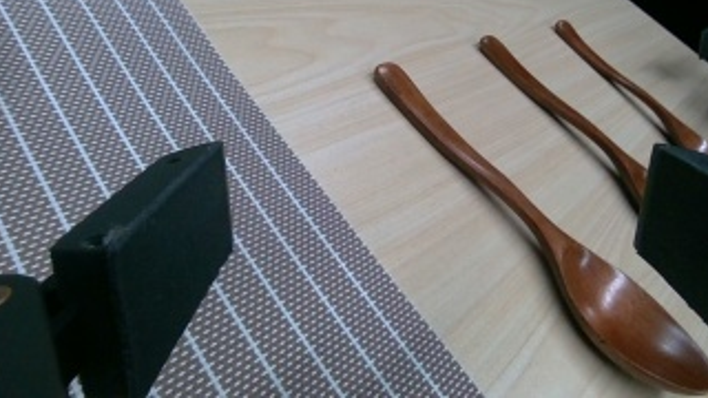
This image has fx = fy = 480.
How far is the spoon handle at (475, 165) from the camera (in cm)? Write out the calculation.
Real size: about 11.8 cm
Endpoints: (377, 67), (561, 251)
Apparent size = sqrt((561 - 377)^2 + (251 - 67)^2) = 260 px
Depth = focal length * real size / apparent size = 480 * 11.8 / 260 = 21.8 cm
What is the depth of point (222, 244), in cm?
9.1
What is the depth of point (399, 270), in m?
0.17
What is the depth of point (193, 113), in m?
0.18
